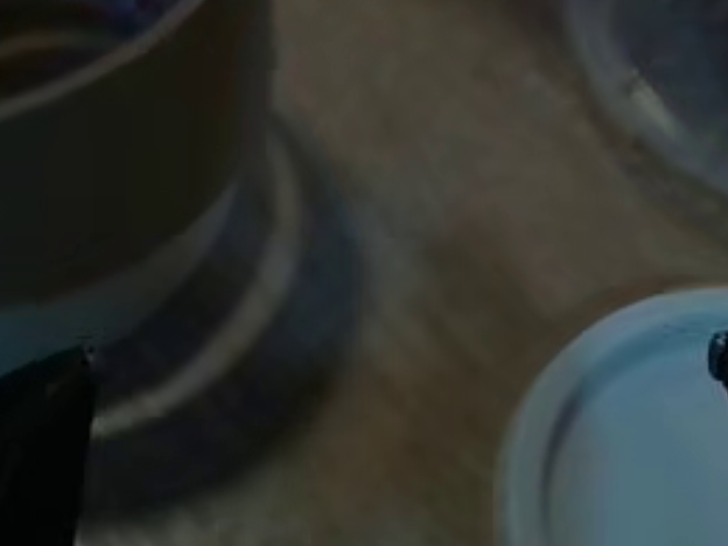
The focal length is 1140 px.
Check: the point at (561,46) nearer than 0.3 metres to camera? Format: JSON
Answer: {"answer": true}
What is the true 3D distance from the point at (68,298) to the point at (637,477) (metres)? Format: JSON
Answer: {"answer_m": 0.077}
Give me the range from the camera to the point at (530,138). (in metres) Format: JSON
Answer: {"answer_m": 0.182}
Has the point at (306,309) got more than 0.09 metres of space between it and the camera? Format: JSON
Answer: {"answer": true}
